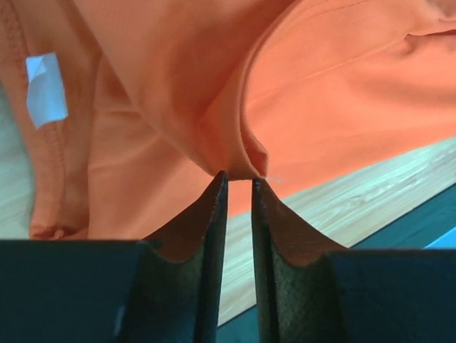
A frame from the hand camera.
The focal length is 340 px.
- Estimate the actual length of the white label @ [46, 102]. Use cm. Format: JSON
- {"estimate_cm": 2.4}
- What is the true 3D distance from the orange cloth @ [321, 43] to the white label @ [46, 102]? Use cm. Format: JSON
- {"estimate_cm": 12.5}
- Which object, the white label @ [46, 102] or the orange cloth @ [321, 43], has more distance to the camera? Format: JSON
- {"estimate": "orange cloth"}
